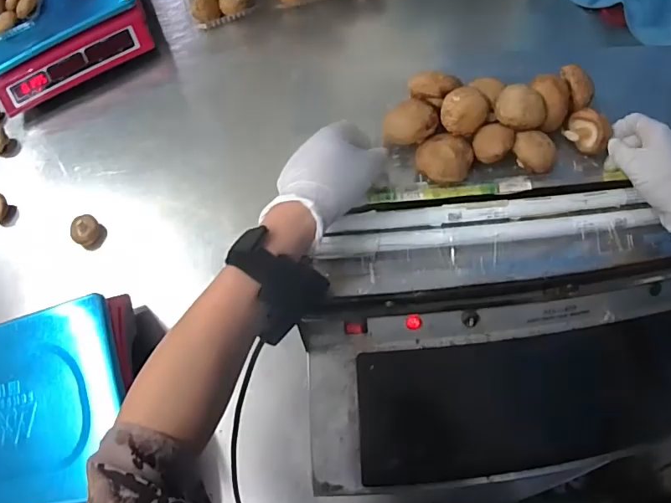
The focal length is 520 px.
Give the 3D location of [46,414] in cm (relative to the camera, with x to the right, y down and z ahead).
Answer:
(-29.8, 18.3, 46.1)

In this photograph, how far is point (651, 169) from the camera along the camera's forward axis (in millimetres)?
371

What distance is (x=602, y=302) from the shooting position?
44.6 centimetres

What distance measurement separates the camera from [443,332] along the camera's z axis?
18.39 inches

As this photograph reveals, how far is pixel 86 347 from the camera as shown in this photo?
0.491 meters

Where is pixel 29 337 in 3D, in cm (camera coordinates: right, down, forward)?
(-33.4, 10.6, 49.1)

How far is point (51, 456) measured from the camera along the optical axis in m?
0.445

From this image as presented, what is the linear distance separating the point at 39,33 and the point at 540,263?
31.27 inches

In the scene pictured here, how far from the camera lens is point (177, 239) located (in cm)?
65.7

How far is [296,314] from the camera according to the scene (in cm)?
40.3

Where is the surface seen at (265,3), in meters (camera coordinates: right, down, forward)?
(-0.116, -0.406, 0.770)

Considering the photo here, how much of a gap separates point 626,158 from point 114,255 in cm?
61.8

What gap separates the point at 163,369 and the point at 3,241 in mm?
553

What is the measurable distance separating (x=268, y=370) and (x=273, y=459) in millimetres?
103

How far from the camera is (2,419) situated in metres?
0.456

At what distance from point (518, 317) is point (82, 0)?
79.1cm

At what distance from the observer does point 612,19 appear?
2.240 feet
